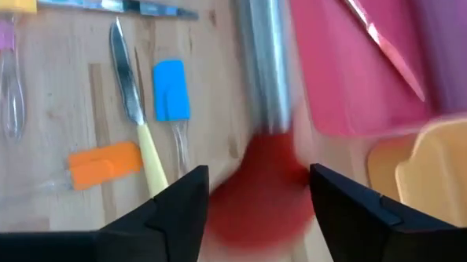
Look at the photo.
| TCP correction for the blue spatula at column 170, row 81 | 7.9 centimeters left and 1.7 centimeters up |
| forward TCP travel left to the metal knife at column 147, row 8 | 18.9 centimeters |
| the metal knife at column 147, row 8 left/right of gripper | left |
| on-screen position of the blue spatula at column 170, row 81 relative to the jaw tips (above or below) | above |
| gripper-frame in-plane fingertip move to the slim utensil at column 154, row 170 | 8.9 centimeters left and 5.8 centimeters down |
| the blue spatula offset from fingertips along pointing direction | 15.7 centimeters |
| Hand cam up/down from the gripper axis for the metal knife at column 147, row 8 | up |
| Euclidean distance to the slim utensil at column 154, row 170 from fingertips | 15.5 centimeters |
